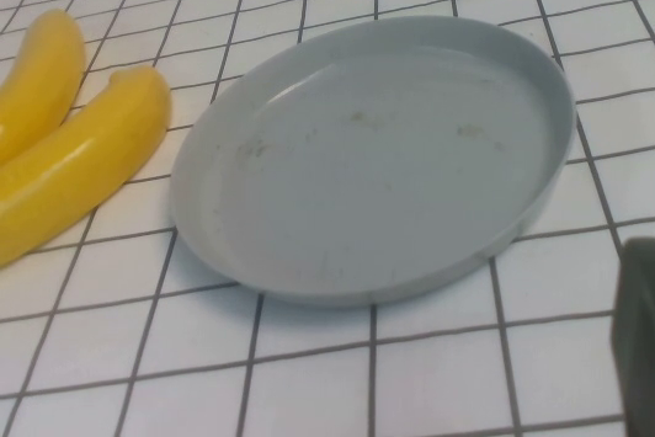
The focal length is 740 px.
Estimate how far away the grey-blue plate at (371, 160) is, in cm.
33.5
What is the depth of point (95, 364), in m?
0.309
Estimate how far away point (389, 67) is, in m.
0.411
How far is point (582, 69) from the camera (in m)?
0.378
